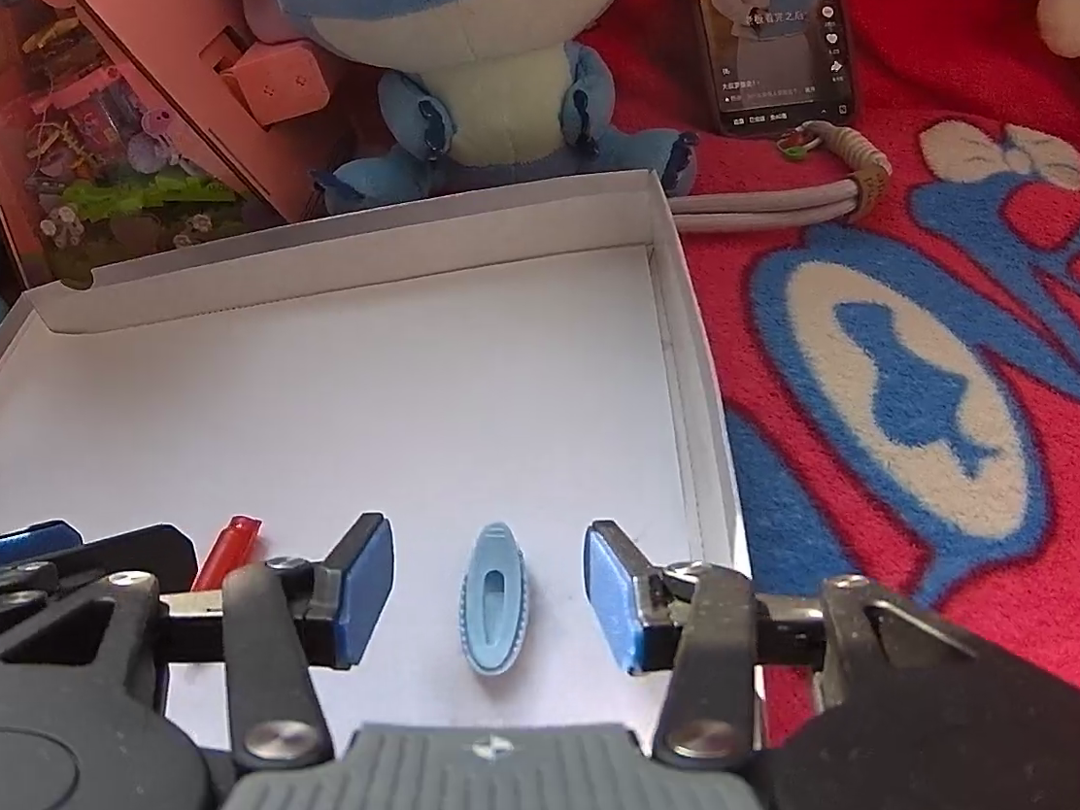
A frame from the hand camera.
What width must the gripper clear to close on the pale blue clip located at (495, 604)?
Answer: 1.7 cm
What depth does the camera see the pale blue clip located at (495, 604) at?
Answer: 17.9 cm
